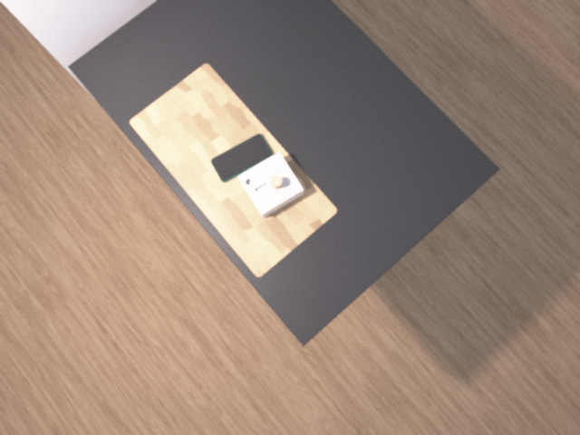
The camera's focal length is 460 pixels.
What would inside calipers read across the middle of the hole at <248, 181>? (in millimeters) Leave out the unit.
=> 16
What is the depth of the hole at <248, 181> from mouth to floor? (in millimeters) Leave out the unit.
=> 14
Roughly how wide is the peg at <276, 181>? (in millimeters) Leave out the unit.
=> 26
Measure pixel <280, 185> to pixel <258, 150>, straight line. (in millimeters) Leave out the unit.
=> 127
